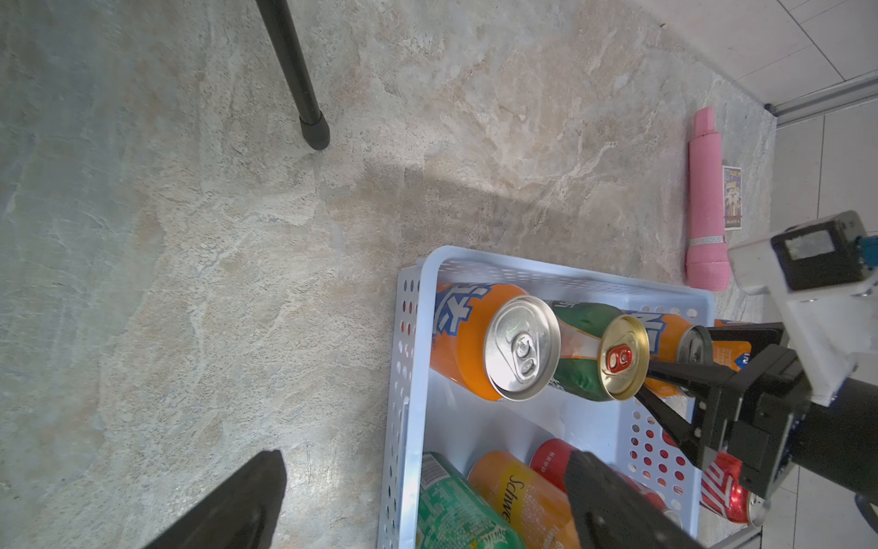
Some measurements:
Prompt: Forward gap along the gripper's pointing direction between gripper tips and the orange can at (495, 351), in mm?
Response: 66

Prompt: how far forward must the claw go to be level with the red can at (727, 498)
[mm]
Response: 126

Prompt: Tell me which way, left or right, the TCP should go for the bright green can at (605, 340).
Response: right

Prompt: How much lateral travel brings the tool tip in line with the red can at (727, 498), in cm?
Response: right: 30.9

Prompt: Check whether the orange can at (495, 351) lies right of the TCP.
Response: yes

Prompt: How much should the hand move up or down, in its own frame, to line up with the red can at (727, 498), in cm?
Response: down: 23.2

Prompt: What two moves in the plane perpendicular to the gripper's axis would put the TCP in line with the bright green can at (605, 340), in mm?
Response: right: 114, down: 27

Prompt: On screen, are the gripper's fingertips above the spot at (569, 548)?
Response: yes

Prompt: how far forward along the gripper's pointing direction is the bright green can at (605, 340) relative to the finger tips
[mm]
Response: 97

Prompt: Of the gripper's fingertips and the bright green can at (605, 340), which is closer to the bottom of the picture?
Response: the gripper's fingertips

